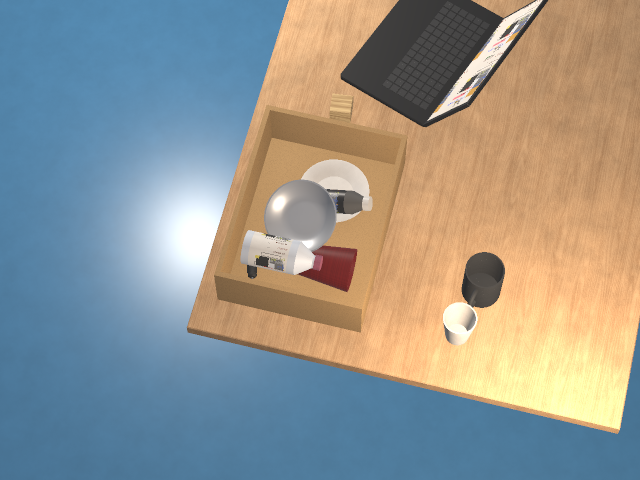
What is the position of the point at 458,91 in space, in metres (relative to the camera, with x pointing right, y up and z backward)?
(0.292, 0.313, -3.388)

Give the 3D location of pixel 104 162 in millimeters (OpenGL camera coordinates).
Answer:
(-599, 215, -4461)

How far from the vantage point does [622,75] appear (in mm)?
3499

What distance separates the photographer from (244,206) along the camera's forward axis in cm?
327.8

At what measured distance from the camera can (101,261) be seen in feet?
14.207

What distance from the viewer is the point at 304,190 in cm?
324.7

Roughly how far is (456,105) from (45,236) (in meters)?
1.495

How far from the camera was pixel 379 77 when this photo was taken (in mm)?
3484

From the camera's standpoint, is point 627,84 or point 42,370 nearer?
point 627,84

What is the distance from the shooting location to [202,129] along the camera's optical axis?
4.506 meters

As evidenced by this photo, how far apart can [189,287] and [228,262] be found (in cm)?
107.5

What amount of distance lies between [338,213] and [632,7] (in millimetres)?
836

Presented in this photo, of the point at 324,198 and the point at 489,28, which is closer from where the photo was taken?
the point at 324,198

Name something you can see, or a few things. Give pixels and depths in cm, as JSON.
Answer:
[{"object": "mug", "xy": [483, 279], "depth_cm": 328.5}, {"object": "laptop", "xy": [435, 55], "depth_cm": 350.8}]

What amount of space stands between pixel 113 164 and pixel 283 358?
75.0 cm

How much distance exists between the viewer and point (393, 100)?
3.459 metres

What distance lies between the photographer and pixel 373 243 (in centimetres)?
332.2

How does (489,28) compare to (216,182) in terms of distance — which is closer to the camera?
(489,28)
